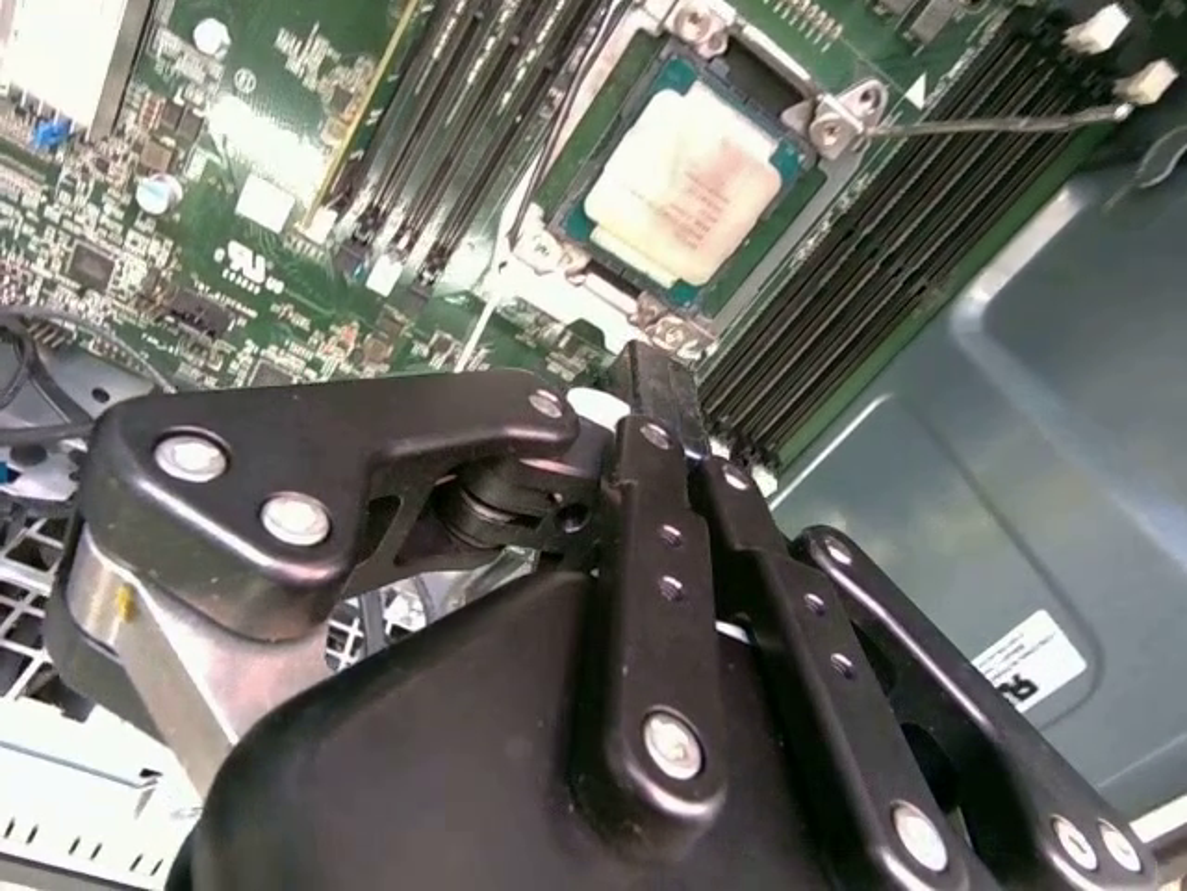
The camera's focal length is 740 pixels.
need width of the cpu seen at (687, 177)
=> Around 1.7 in, I'd say.
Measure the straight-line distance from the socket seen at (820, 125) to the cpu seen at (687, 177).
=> Estimated: 1.5 in.
